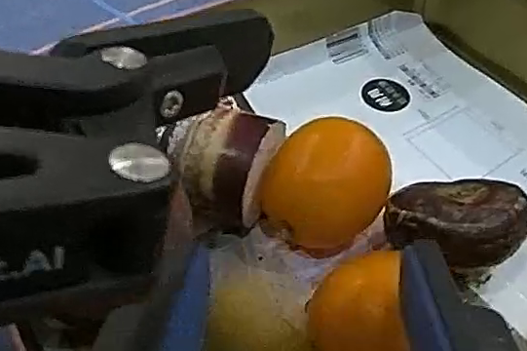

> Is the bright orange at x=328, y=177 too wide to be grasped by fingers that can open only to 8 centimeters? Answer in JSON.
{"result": false}
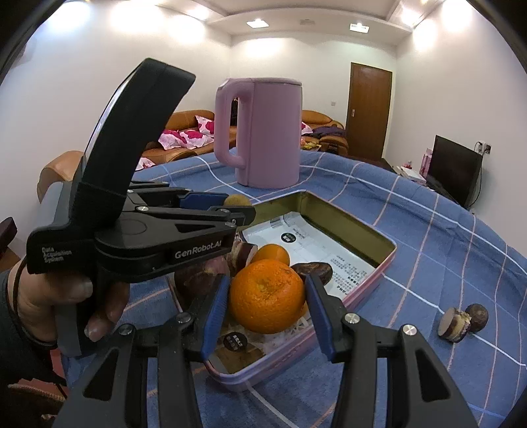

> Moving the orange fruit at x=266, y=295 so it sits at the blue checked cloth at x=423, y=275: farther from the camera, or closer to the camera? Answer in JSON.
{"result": "farther"}
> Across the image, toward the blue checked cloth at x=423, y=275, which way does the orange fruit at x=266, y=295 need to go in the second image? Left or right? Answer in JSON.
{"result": "right"}
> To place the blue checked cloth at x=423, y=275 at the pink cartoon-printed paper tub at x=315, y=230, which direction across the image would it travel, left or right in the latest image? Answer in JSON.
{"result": "left"}
